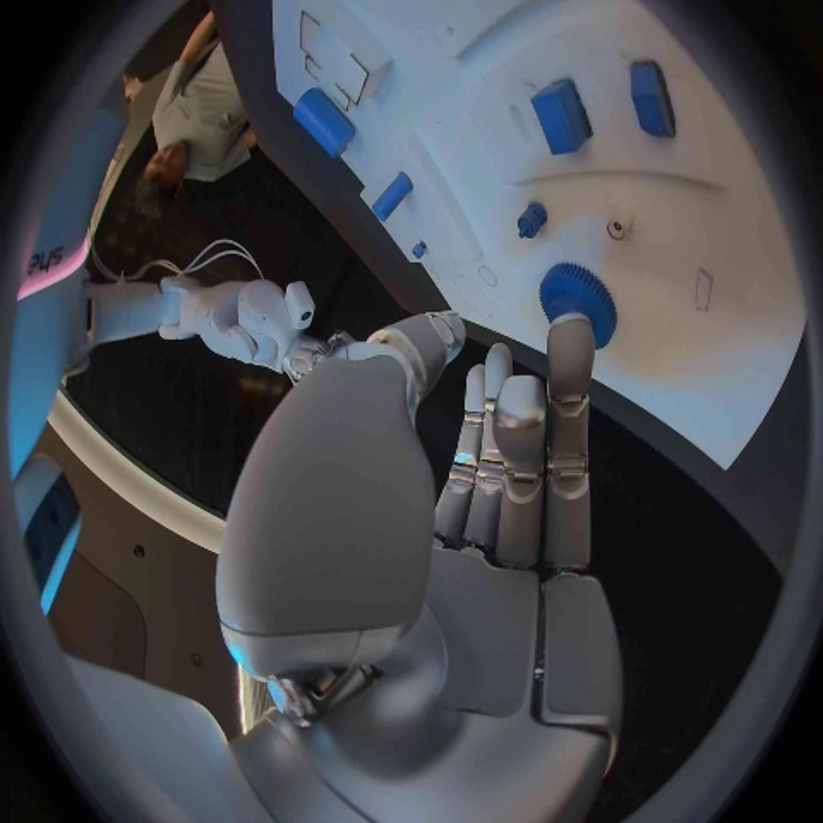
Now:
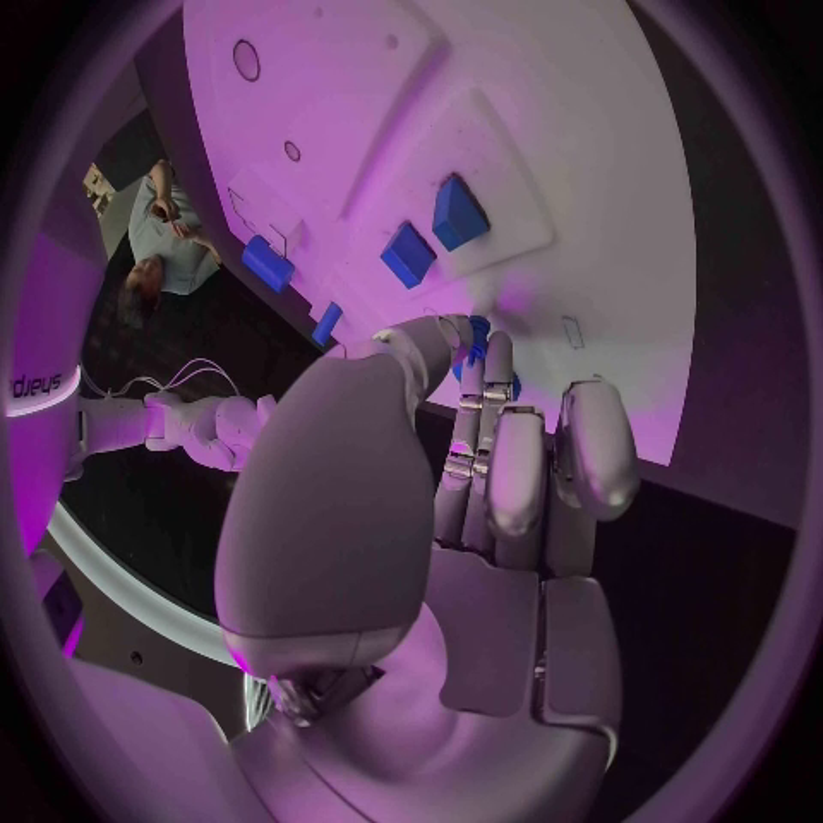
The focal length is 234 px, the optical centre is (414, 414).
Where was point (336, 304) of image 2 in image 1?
[407, 176]
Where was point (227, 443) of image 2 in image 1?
[249, 330]
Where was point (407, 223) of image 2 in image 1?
[568, 82]
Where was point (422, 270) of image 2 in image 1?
[580, 139]
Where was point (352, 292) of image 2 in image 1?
[433, 164]
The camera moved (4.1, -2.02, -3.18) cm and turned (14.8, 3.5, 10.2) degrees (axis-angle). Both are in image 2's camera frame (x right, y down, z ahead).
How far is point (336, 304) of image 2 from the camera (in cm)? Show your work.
Match in image 1: (407, 176)
Lens distortion: too large to triangulate
Depth ≈ 23.2 cm
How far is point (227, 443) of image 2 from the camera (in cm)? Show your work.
Match in image 1: (249, 330)
Lens distortion: too large to triangulate
Depth ≈ 33.5 cm
